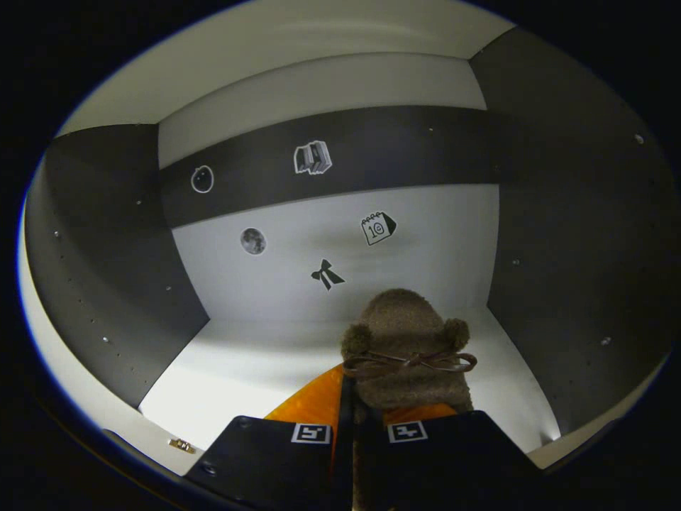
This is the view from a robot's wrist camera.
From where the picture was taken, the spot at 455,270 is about 0.290 m away.
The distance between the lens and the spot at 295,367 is 0.254 m.
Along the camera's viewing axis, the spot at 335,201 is 0.273 m out.
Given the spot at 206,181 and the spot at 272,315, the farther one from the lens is the spot at 272,315.
